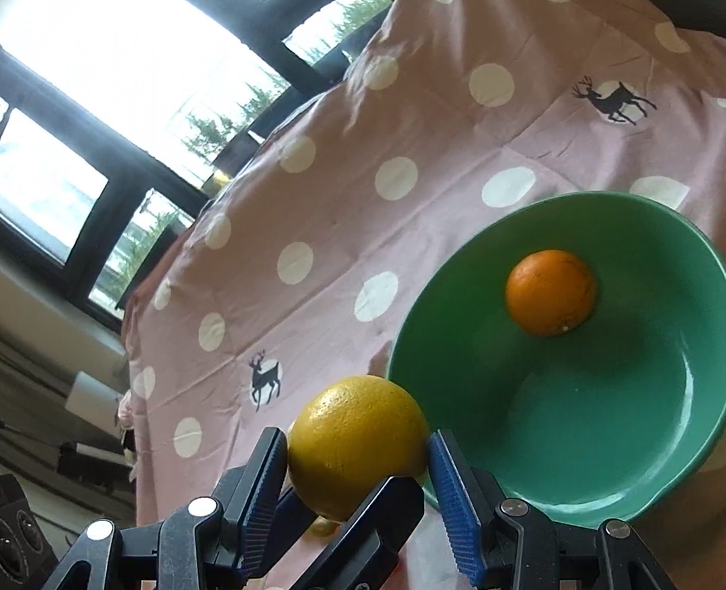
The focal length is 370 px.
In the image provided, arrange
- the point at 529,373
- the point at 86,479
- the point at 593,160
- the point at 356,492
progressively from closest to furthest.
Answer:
the point at 356,492 < the point at 529,373 < the point at 593,160 < the point at 86,479

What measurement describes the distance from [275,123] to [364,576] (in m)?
1.34

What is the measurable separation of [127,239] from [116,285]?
217mm

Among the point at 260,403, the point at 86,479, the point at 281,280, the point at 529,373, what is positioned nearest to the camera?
the point at 529,373

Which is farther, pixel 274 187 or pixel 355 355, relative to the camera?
pixel 274 187

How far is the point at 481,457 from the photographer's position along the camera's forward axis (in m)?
0.21

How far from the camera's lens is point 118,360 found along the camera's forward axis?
123.0cm

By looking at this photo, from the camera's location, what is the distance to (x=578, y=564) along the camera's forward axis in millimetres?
54

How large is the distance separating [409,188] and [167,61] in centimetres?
111.5

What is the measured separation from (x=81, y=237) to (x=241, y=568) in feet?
4.90

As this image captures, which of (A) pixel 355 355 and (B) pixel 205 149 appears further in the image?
(B) pixel 205 149

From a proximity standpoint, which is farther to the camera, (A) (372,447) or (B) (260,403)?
(B) (260,403)

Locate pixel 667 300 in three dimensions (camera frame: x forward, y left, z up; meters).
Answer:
(0.166, -0.185, 0.004)

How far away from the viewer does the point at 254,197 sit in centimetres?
59.8

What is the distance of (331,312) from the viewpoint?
0.48 metres

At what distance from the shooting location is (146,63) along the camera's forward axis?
3.053 feet

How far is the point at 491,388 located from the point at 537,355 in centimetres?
4.0

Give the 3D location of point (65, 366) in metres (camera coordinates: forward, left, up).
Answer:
(1.133, 1.249, -0.247)

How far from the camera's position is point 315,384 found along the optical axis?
40.4 centimetres

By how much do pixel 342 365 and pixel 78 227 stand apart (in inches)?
53.31

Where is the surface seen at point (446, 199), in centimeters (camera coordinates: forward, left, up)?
(43.7, -10.3, 12.0)

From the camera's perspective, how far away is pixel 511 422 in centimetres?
21.6

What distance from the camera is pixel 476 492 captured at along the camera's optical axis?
0.254 ft
